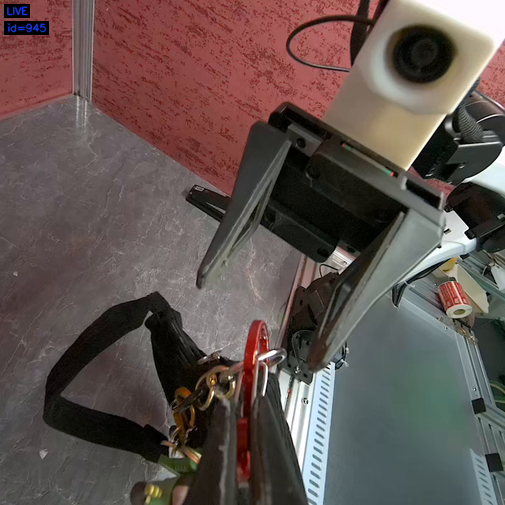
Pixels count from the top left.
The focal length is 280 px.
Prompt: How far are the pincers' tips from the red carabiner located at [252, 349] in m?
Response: 0.019 meters.

